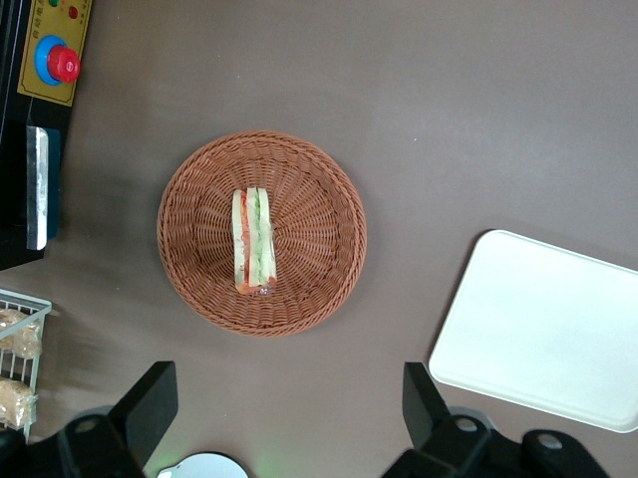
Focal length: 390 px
Reading the camera's view from left to right, is the gripper reached after the sandwich?
yes
If the gripper's shell got scuffed by the sandwich, which side, right or left in the camera's view, would the scuff least likely be on?
right
